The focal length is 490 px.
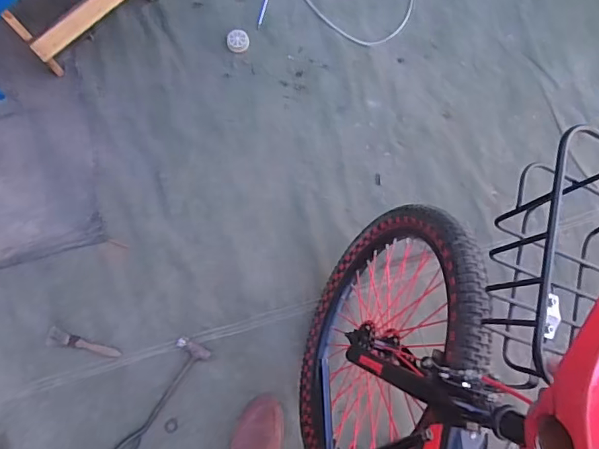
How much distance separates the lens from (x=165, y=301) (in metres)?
1.046

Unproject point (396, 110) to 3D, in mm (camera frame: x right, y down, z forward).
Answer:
(225, -262, 1125)

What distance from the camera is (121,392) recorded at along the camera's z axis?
3.341ft

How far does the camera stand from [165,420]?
1.021 meters

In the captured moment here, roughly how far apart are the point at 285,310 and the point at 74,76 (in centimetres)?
68.1

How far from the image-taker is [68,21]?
100.3 centimetres

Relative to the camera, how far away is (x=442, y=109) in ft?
3.706

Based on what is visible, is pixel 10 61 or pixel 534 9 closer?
pixel 10 61

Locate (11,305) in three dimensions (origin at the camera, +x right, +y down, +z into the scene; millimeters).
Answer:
(-587, 165, 1011)

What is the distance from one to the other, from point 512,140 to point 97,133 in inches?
36.70

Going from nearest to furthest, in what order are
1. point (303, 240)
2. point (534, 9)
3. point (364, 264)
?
point (364, 264) → point (303, 240) → point (534, 9)

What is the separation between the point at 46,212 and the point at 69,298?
18.8cm

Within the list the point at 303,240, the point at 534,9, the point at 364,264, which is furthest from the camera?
the point at 534,9

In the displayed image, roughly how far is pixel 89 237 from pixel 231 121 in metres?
0.394

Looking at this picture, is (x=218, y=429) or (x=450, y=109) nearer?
(x=218, y=429)

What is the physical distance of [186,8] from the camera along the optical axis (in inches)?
44.10

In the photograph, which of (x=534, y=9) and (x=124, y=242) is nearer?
(x=124, y=242)

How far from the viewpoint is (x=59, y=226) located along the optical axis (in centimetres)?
104.5

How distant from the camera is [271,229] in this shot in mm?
1074

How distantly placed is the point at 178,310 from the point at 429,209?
573 millimetres

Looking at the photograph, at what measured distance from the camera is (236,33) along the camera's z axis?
3.635ft

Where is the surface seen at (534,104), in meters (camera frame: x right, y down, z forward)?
(0.555, -0.284, 1.150)

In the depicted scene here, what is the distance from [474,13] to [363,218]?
577 millimetres
